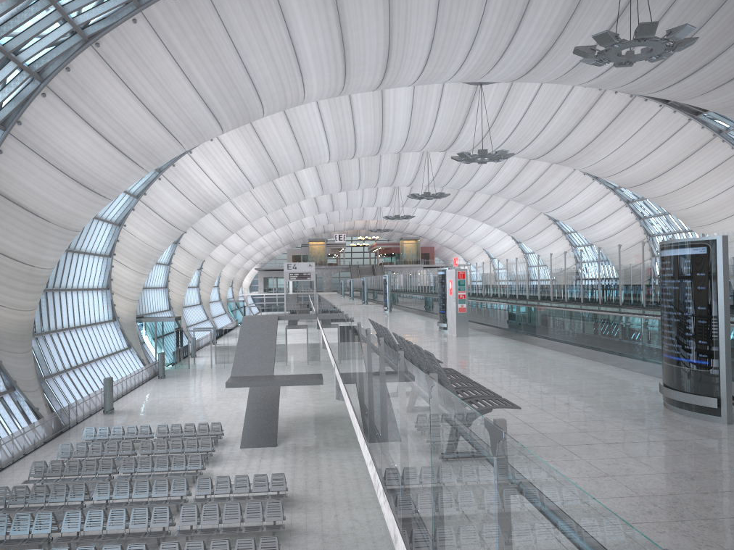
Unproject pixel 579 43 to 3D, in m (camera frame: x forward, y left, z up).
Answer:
(29.11, -9.62, 10.49)

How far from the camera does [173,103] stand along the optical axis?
26433mm

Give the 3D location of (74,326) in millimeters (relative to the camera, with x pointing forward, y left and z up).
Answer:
(37326, 17003, -2992)

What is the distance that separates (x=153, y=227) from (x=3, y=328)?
707 inches

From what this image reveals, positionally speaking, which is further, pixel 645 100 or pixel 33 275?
pixel 645 100

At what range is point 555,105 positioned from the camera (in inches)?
1724

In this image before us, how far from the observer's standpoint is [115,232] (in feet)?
141

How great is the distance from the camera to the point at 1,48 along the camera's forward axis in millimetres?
19779

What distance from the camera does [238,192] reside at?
48.1m

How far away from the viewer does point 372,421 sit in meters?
5.35

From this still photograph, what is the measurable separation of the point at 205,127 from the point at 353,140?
59.7ft

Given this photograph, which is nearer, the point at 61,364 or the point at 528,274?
the point at 528,274

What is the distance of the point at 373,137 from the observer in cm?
4602

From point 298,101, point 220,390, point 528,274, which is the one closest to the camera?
point 528,274

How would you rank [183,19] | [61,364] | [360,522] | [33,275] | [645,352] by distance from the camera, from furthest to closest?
[61,364], [33,275], [183,19], [360,522], [645,352]

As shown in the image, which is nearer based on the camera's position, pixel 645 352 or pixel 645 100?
pixel 645 352

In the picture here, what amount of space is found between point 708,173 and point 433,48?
94.7 ft

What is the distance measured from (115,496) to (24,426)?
1145 centimetres

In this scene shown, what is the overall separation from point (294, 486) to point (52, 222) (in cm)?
1600

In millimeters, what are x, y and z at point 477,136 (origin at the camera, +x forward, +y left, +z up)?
(47542, -8169, 10231)

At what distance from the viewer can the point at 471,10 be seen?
26.4 metres

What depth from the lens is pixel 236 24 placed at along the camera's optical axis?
24.3 m

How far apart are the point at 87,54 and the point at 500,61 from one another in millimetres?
18257
